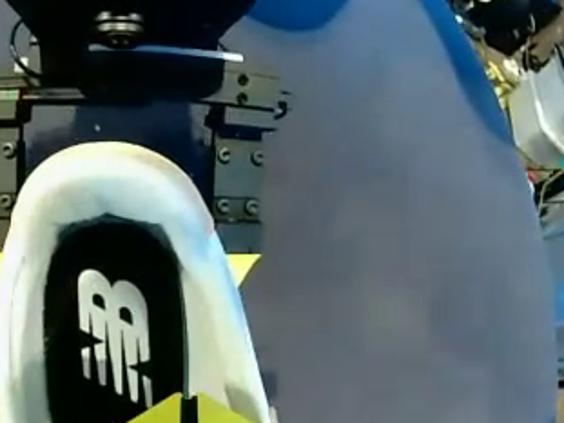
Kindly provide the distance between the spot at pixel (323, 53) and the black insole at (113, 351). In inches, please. 10.2 inches
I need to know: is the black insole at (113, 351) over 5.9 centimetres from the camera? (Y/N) Y
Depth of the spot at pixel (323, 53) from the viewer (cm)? 28.9 centimetres
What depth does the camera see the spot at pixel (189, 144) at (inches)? 8.8 inches
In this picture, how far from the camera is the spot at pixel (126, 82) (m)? 0.126 metres
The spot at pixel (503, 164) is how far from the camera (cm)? 33.5 centimetres
